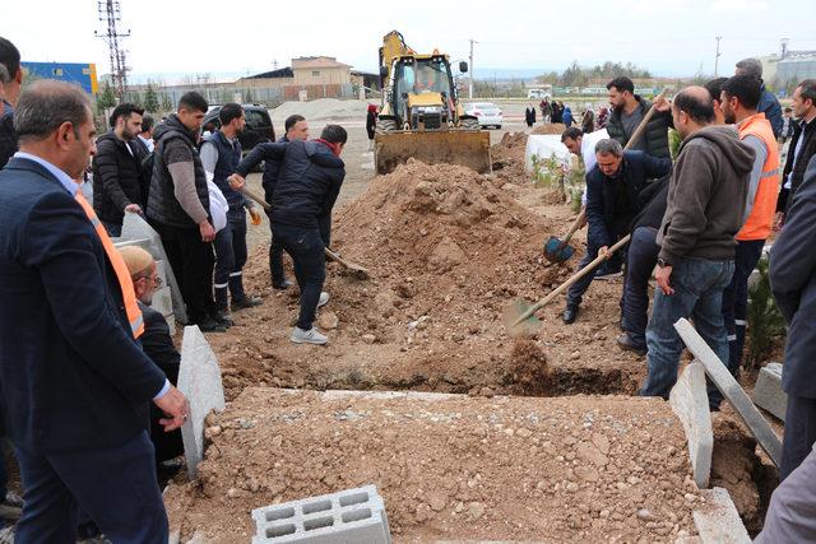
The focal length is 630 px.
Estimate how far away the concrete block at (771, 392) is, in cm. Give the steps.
Opposite edges: (778, 362), (778, 419)
Real span ~ 35.7 cm
Span in pixels = 419 - 362 = 57 px
Distance from the camera = focal length * real span / span in pixels = 630 * 35.7 / 57 = 394.6 cm
